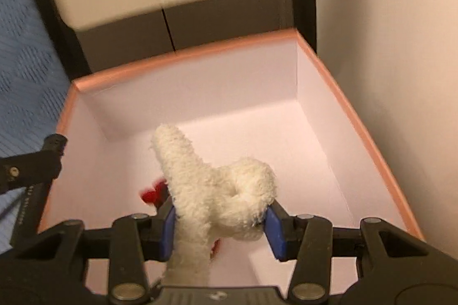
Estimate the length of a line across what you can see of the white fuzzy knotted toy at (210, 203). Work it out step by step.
True size: about 4.5 cm
Edge pixels: (174, 206), (275, 198)
Size in pixels = sqrt((275 - 174)^2 + (206 - 198)^2) = 101 px
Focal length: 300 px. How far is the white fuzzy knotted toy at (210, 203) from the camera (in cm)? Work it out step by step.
Depth = focal length * true size / size in pixels = 300 * 4.5 / 101 = 13.4 cm
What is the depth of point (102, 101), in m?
0.397
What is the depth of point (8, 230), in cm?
36.3
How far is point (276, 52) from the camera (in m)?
0.390
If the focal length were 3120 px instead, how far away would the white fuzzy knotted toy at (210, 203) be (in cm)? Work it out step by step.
Depth = focal length * true size / size in pixels = 3120 * 4.5 / 101 = 139.0 cm
